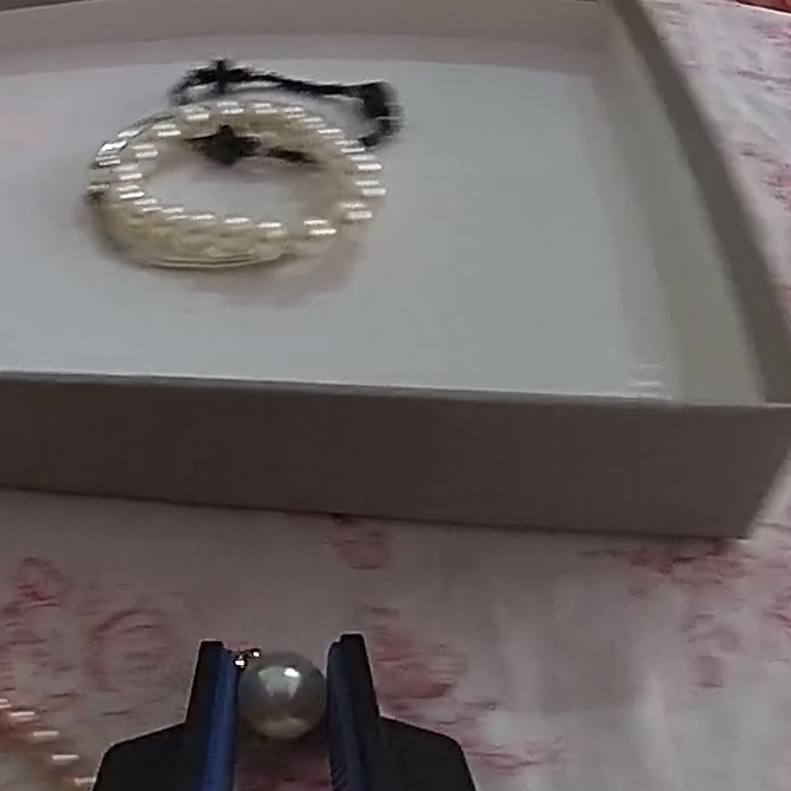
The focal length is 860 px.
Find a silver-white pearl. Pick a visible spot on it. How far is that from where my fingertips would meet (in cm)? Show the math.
Where the fingertips would meet: pixel (288, 688), depth ≈ 12.9 cm
Silver-white pearl: pixel (281, 700), depth ≈ 12.0 cm
Ahead = object depth - fingertip depth = 12.0 - 12.9 = -0.9 cm
Right of the fingertips ≈ -0.1 cm
Down from the fingertips ≈ -0.1 cm
Distance = √(ahead² + right² + down²) = √((-0.9)² + (-0.1)² + (-0.1)²) = 0.9 cm
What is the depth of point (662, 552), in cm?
13.7
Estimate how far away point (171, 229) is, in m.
0.194
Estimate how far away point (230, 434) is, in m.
0.131
